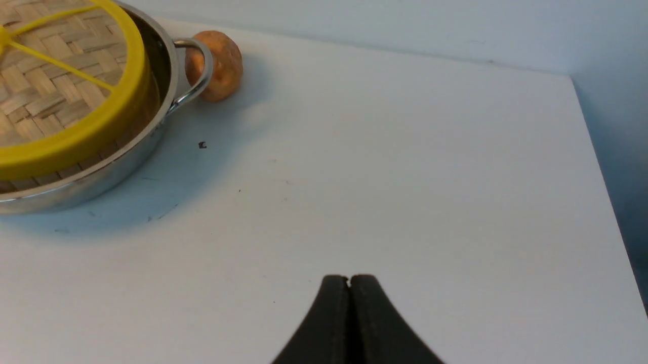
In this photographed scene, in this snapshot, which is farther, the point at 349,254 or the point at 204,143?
the point at 204,143

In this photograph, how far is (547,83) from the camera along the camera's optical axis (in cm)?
59.5

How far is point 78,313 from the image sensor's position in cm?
38.6

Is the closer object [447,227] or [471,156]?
[447,227]

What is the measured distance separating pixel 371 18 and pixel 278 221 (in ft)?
0.977

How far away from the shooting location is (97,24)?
0.440 metres

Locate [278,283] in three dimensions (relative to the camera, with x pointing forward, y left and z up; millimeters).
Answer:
(414, 50, -84)

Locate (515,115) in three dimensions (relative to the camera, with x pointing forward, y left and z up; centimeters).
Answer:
(55.8, -22.0, 9.1)

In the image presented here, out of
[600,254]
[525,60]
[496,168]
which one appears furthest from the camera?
[525,60]

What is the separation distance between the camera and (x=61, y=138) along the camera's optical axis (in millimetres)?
380

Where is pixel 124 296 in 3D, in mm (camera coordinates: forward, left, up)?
(397, 180, -92)

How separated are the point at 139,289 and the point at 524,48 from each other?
0.525 m

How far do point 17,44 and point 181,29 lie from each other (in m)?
0.227

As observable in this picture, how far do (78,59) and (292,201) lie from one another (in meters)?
0.232

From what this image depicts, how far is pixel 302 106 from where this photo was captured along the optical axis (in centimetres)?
53.8

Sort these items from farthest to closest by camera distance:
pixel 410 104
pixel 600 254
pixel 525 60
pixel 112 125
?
pixel 525 60
pixel 410 104
pixel 600 254
pixel 112 125

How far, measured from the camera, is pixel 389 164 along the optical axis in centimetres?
49.9

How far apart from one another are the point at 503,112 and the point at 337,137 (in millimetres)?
208

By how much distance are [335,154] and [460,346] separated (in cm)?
22.8

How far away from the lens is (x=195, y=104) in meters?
0.526

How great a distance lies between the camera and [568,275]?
44.0 centimetres

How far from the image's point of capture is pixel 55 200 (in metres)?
0.394

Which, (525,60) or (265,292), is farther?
(525,60)
